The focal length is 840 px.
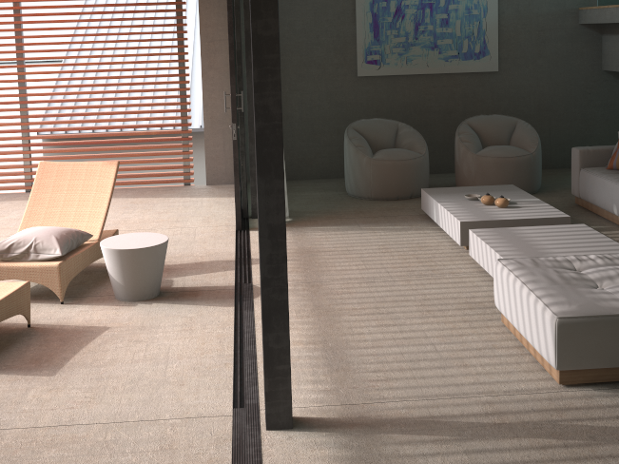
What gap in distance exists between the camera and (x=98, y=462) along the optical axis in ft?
12.3

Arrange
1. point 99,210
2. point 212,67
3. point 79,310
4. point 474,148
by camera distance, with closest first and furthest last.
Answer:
point 79,310 < point 99,210 < point 474,148 < point 212,67

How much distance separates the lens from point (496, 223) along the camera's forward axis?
22.2 feet

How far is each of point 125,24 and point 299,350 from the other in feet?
40.5

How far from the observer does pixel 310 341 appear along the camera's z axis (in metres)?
5.00

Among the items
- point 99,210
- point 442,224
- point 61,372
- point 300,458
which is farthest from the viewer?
point 442,224

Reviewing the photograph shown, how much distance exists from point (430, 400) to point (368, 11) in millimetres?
6527

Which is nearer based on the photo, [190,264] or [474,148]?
[190,264]

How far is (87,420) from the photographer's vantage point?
4.14 meters

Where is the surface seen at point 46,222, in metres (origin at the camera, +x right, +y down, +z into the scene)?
(-2.05, -0.07, 6.55)

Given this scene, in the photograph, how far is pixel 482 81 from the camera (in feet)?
33.2

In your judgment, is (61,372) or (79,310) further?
(79,310)

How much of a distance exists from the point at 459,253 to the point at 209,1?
184 inches

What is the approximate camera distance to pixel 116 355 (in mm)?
4938

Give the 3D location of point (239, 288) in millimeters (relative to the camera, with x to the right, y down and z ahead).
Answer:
(-497, 392, 6022)

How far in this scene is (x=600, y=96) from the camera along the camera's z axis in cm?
1028

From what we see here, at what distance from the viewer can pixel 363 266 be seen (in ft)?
21.3

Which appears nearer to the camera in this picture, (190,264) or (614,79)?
(190,264)

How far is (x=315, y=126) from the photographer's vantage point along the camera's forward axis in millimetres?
10077

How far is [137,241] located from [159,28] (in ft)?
34.9

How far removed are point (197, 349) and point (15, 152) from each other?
19.4 feet

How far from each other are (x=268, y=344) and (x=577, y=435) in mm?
1406

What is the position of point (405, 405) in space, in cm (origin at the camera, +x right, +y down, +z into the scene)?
(46, 82, 417)
